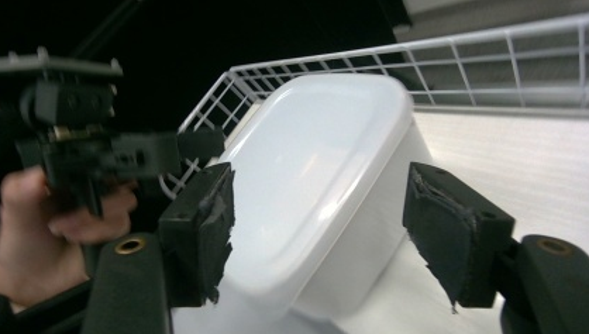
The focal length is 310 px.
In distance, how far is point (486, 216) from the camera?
0.217 feet

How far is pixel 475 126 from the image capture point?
7.56 inches

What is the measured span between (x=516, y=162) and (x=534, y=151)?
1.0 cm

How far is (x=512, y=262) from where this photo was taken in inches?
2.53

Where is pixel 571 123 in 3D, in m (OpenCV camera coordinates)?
(0.147, -0.023, 0.161)

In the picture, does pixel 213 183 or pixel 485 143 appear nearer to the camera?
pixel 213 183

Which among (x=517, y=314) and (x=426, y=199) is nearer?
(x=517, y=314)

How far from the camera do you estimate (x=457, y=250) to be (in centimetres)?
7.1

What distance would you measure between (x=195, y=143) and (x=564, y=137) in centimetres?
22.6

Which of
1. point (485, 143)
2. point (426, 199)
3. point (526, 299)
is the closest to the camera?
point (526, 299)

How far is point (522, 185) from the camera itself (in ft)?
0.52

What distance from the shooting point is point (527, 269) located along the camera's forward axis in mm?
59

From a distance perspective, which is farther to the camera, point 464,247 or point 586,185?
point 586,185

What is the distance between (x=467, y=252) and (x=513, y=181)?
0.12 metres

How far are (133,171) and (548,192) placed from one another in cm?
22.5

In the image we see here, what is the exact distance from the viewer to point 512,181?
0.533 feet

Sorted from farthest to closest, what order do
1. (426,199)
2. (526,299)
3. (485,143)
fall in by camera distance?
(485,143)
(426,199)
(526,299)

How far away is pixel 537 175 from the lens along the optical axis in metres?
0.16

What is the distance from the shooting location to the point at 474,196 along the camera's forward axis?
0.07 metres

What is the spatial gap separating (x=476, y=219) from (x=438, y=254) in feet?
0.06

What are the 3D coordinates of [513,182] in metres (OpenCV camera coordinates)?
(0.116, 0.008, 0.162)

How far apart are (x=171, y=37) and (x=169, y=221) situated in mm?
1019

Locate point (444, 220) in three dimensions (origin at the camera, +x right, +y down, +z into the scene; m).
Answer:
(0.037, 0.013, 0.075)
